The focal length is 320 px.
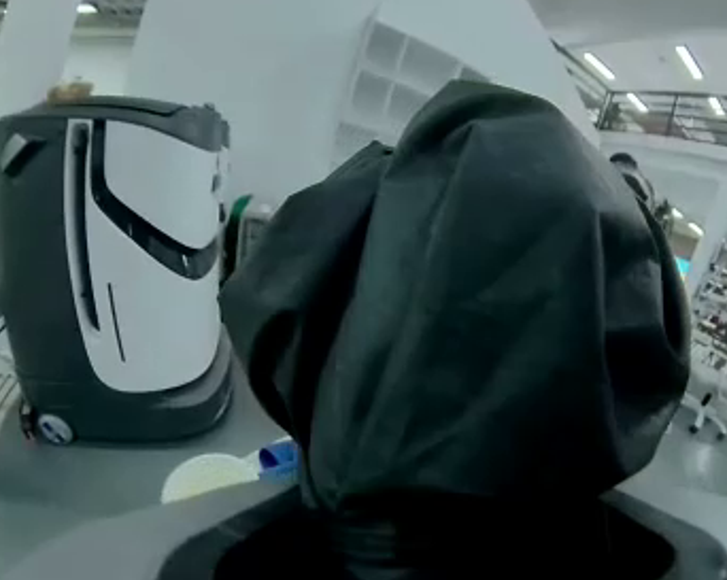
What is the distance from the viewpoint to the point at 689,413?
1550mm

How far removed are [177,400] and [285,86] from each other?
1.849 metres

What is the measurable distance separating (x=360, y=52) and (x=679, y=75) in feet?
22.350

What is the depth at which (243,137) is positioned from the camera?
195.2 centimetres

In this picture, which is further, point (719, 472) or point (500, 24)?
point (500, 24)

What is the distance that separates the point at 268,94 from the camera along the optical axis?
6.209 feet

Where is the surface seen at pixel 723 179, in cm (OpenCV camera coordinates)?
(445.9, -158.5, 239.9)

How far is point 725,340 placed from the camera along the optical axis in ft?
7.446

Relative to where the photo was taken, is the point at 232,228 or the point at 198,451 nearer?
the point at 198,451

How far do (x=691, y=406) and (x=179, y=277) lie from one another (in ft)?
10.387

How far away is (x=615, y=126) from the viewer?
426.2 cm

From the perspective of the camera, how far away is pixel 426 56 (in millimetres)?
1865

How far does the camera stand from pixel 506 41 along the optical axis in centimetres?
202.4

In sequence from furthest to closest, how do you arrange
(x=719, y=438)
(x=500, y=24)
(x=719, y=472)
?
(x=500, y=24), (x=719, y=438), (x=719, y=472)

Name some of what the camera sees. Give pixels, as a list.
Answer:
- grey-and-white machine [117, 270]

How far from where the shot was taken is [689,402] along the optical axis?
5.059ft

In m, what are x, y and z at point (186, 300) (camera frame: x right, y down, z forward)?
(-0.547, 0.027, 0.975)

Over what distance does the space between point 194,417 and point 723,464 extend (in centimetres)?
292.9
